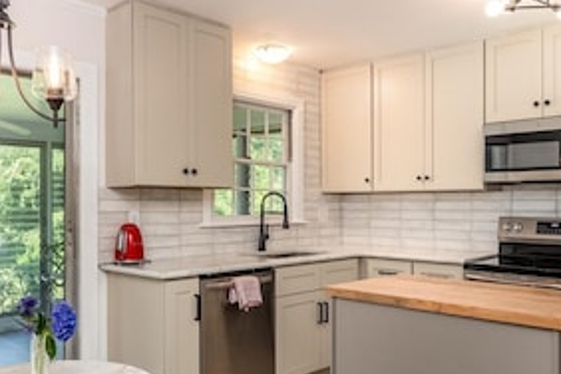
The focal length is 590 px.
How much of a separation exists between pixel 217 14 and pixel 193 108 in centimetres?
59

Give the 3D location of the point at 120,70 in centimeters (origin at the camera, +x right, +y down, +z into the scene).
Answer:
(-96, -68, 365)

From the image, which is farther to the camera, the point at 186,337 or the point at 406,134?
the point at 406,134

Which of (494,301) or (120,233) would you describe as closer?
(494,301)

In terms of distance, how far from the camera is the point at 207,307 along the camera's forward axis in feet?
11.4

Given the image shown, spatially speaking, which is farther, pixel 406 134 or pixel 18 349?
pixel 406 134

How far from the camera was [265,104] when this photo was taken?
16.2ft

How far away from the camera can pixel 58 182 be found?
11.8 ft

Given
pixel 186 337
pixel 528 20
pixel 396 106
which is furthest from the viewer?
pixel 396 106

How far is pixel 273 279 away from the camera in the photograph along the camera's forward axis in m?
3.91

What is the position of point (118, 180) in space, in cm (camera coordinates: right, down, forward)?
(-99, -3, 362)

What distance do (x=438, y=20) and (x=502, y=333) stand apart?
259 centimetres

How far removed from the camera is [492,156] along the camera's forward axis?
4188 mm

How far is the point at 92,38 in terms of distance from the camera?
3707 millimetres

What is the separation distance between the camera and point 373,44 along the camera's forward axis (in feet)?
15.0

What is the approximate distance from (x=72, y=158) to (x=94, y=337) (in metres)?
1.10

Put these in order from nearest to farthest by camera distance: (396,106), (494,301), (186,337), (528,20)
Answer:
(494,301), (186,337), (528,20), (396,106)

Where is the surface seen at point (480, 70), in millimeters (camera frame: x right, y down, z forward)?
(1402, -793, 4361)

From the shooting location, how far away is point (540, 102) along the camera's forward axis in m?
4.03

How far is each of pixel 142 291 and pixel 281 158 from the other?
2.08 meters

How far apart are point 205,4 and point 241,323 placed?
195 cm

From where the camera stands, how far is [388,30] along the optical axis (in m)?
4.26

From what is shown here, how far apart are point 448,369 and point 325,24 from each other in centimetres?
266
